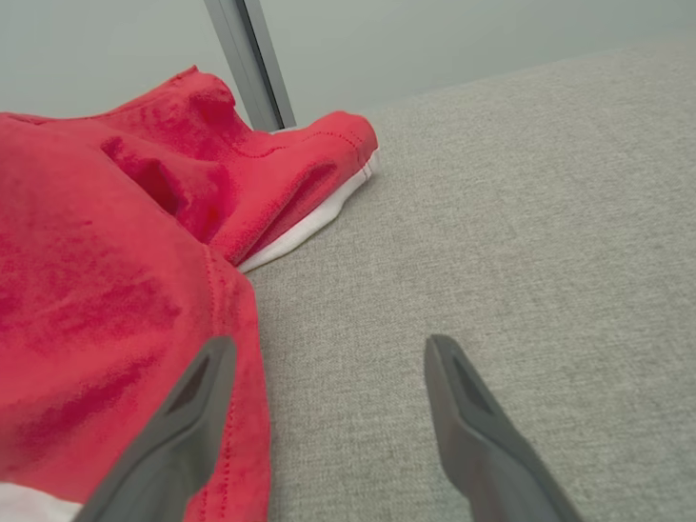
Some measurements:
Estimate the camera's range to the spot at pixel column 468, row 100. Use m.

0.306 meters

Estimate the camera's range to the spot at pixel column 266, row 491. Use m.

0.118 meters

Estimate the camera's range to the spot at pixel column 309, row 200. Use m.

0.213 meters

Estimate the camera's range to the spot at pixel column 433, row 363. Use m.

0.097 meters

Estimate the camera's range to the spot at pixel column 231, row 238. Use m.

0.195 meters

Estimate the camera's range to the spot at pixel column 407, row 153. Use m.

0.258 meters

